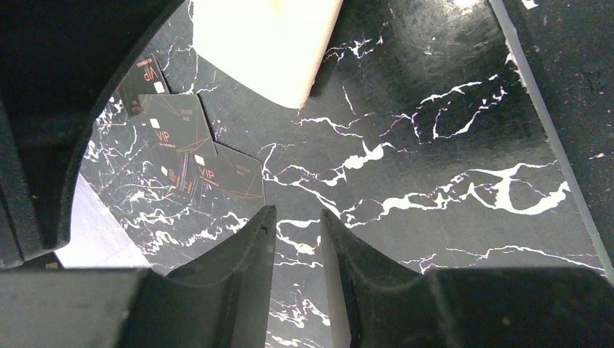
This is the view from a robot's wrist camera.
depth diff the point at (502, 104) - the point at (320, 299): -0.174 metres
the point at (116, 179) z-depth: 0.484 metres
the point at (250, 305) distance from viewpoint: 0.079 metres
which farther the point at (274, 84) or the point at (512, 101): the point at (274, 84)
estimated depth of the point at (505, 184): 0.140 metres
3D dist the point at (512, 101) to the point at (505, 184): 0.039 metres
